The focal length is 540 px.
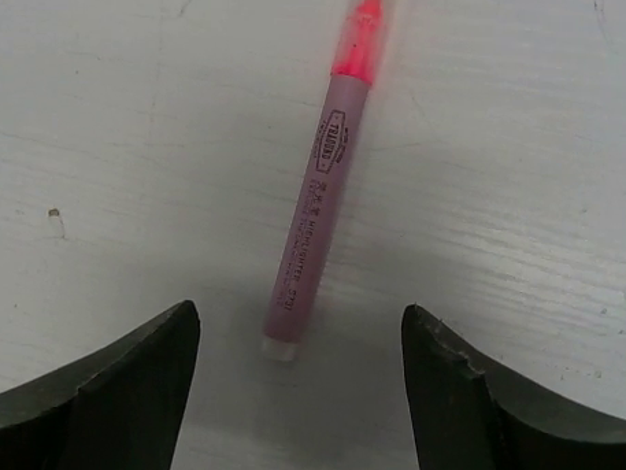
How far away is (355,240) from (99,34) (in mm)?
101

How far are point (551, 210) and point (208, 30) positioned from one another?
0.112 metres

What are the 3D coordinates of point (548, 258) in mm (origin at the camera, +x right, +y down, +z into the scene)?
(65, 7, 147)

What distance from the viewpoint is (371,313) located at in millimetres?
154

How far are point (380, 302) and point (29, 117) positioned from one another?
4.86 inches

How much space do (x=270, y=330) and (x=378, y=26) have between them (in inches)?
3.62

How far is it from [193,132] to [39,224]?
58 millimetres

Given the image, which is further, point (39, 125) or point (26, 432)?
point (39, 125)

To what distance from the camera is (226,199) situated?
161 millimetres

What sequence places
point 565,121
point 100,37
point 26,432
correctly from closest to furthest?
point 26,432 < point 565,121 < point 100,37

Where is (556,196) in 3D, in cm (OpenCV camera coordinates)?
(6.7, -1.1, 14.7)

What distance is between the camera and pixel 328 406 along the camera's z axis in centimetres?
15.5

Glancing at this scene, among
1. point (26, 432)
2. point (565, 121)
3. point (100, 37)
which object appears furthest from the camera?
point (100, 37)

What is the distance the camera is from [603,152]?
0.478ft

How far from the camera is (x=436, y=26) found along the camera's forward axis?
0.153m

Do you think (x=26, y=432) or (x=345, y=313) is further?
(x=345, y=313)

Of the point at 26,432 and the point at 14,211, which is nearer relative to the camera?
the point at 26,432

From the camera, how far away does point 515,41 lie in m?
0.150

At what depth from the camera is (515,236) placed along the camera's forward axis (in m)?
0.149

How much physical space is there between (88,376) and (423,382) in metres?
0.069

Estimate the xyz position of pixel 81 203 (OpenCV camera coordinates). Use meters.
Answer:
(-0.072, -0.010, 0.168)

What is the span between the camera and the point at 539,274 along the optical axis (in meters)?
0.147

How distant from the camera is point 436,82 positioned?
153 mm
